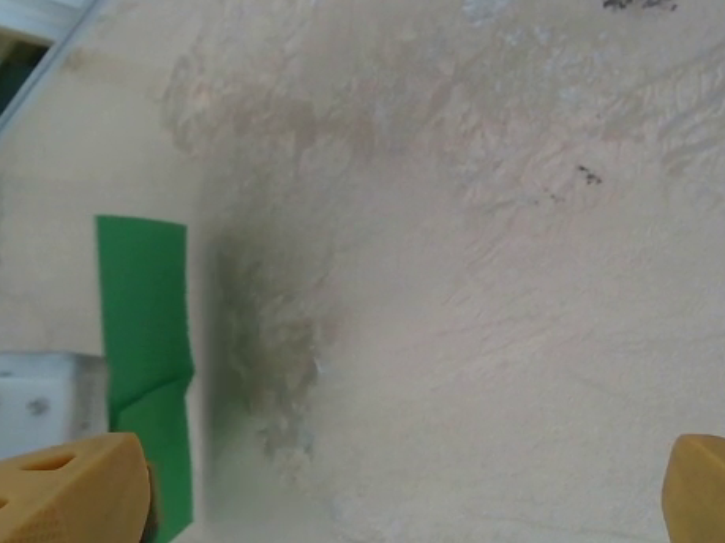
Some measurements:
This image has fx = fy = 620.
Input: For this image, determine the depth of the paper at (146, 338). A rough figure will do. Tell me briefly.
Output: 14 inches from the camera.
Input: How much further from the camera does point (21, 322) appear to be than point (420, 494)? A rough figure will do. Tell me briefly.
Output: 14 inches, approximately.
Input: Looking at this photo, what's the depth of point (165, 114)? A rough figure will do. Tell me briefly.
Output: Point (165, 114) sits about 19 inches away.
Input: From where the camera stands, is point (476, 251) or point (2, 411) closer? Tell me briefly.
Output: It's point (2, 411).
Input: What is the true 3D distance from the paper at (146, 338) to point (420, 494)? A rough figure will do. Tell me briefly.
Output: They're about 7 inches apart.
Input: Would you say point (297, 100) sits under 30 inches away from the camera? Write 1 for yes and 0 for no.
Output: 1
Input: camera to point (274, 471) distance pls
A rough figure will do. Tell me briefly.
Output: Point (274, 471) sits about 15 inches away.
